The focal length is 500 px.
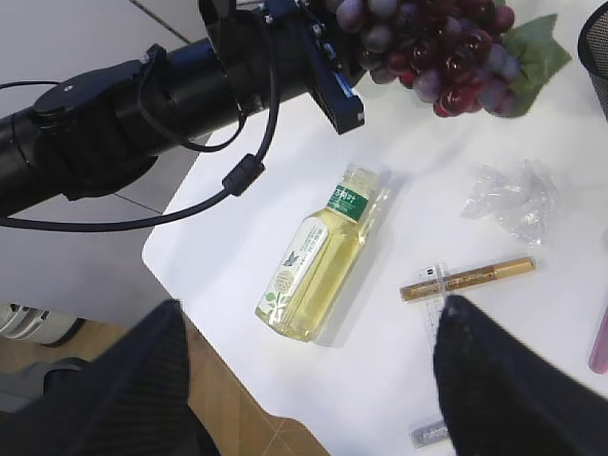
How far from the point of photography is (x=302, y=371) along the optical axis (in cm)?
58.3

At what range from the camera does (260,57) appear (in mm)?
328

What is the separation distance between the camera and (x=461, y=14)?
0.295m

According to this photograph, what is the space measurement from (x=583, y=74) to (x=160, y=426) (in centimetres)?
52.2

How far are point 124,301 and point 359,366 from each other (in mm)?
1118

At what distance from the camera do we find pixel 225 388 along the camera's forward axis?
170.1 cm

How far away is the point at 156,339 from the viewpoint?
0.098 metres

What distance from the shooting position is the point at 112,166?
1.143 feet

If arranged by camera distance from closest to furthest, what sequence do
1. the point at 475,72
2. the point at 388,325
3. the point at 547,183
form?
the point at 475,72 → the point at 547,183 → the point at 388,325

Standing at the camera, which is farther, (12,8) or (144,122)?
(12,8)

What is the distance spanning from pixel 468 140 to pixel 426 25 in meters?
0.268

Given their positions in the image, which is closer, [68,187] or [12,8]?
[68,187]

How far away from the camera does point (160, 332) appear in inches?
3.96

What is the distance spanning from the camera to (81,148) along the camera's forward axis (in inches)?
13.18

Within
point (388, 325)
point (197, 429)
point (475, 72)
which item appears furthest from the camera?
point (197, 429)

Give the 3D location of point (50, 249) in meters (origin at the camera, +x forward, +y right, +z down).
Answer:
(1.269, -0.624, 0.051)

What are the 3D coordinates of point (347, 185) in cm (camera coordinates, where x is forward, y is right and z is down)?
(56.7, 4.9, -4.8)

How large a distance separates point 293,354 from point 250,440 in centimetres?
109.2

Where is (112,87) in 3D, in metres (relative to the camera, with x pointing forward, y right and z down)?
(0.329, -0.125, -0.092)

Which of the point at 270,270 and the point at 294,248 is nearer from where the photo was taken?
the point at 294,248

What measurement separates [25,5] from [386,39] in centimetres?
101.9

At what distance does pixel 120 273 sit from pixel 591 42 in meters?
1.293

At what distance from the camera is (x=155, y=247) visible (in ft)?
2.825
